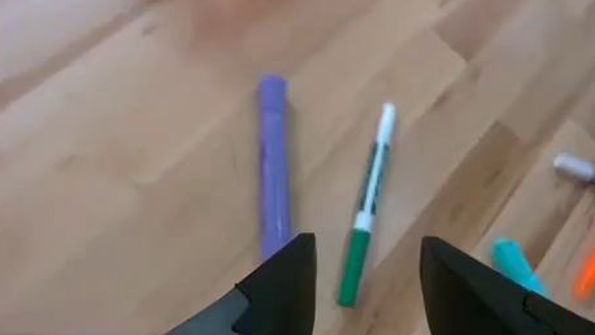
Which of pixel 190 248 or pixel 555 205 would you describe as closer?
pixel 190 248

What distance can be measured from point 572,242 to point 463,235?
89 mm

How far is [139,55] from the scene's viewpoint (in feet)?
0.918

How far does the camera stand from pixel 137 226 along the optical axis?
0.250m

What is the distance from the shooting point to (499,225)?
282 mm

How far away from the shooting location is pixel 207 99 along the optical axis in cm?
27.8

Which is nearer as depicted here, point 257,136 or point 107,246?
point 107,246

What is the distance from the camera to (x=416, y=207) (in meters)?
0.277

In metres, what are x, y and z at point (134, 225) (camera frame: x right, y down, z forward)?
(-0.093, 0.033, 0.250)

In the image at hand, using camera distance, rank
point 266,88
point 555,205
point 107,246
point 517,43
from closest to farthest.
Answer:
point 107,246
point 266,88
point 555,205
point 517,43

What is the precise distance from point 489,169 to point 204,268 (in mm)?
206

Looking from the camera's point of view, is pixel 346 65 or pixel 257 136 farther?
pixel 346 65

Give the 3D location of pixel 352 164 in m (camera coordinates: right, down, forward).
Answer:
(0.037, -0.002, 0.280)

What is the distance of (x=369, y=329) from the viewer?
9.88 inches

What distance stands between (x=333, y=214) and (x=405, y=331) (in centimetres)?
8.6

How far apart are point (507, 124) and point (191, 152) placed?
0.750 ft

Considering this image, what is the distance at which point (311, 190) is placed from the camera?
0.271 metres

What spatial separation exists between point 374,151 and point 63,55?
202 millimetres

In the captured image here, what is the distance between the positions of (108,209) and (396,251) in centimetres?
17.5

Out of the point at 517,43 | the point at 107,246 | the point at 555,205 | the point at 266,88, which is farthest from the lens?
the point at 517,43

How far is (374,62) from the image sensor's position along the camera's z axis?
304 millimetres

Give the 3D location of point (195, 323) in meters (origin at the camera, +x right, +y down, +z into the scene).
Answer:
(-0.015, 0.023, 0.063)

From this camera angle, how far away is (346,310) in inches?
9.92
